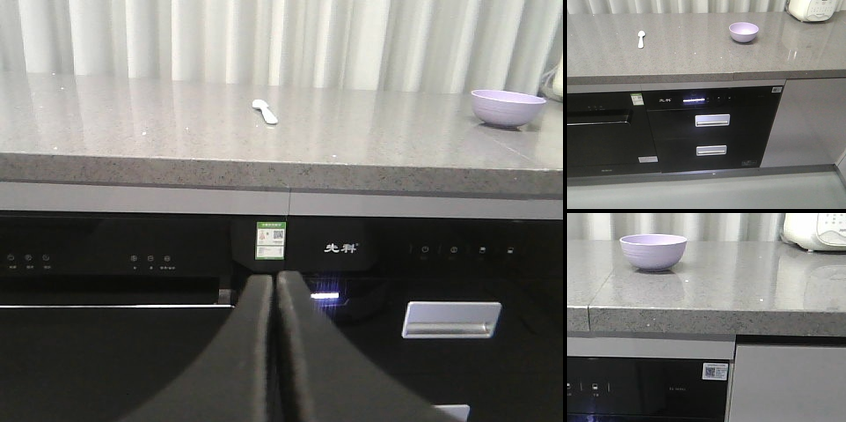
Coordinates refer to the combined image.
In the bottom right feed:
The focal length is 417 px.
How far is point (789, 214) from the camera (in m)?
1.042
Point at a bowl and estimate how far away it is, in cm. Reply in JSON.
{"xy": [653, 251], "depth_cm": 77.4}
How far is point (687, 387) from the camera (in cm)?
68.3
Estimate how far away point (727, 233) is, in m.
1.185
